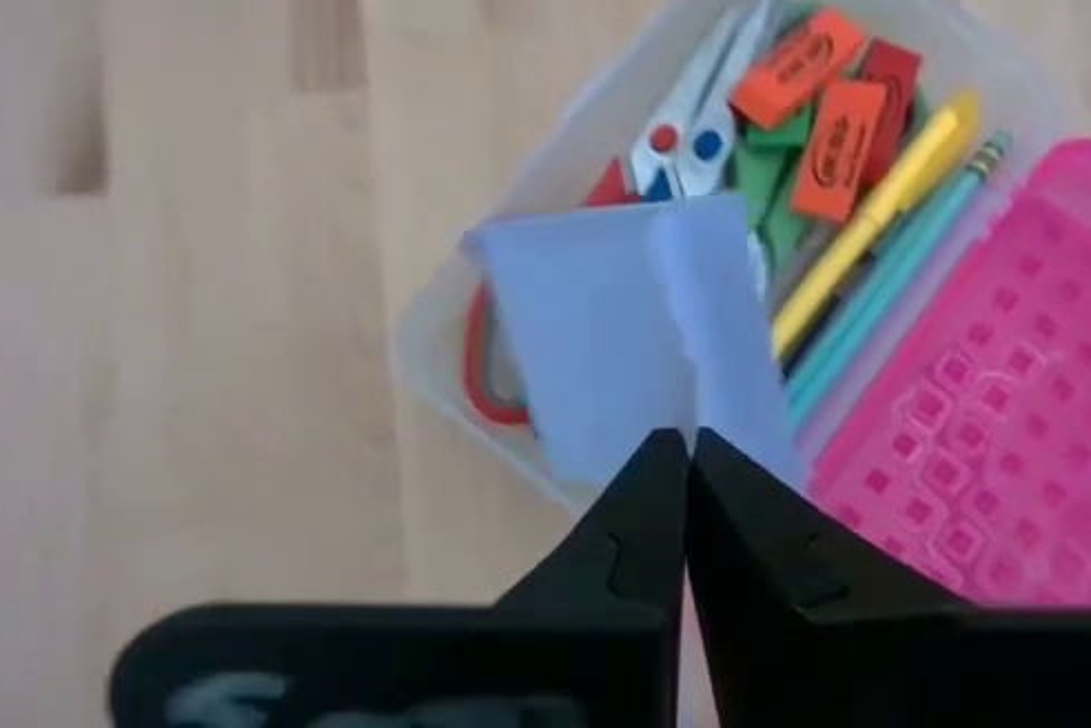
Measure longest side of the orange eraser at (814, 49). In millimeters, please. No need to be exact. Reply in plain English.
The object referred to as the orange eraser at (814, 49) is roughly 49 mm long.
